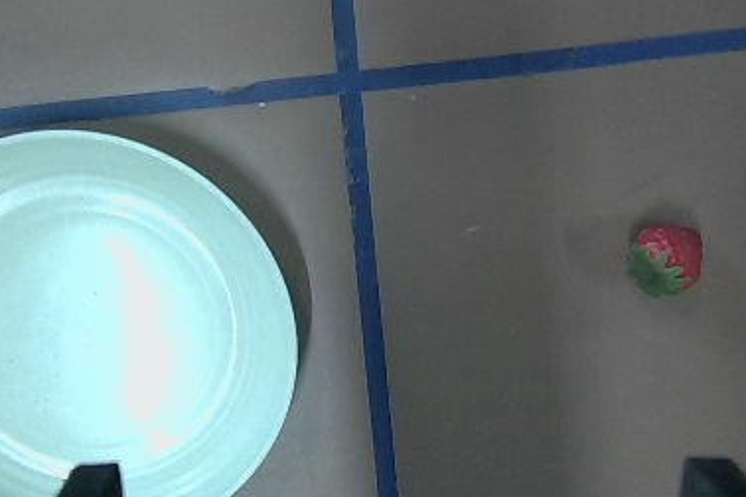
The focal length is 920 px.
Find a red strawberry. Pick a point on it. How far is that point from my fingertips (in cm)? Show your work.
Where the fingertips would meet: at (399, 481), depth ≈ 15.9 cm
Red strawberry: at (666, 255), depth ≈ 40.6 cm
Forward = object depth - fingertip depth = 40.6 - 15.9 = 24.7 cm
Right of the fingertips ≈ 13.5 cm
Down from the fingertips ≈ -4.0 cm
Straight-line distance = √(forward² + right² + down²) = √(24.7² + 13.5² + (-4.0)²) = 28.4 cm
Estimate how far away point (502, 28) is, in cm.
41.0
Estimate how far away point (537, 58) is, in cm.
41.3
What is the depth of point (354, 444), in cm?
45.5
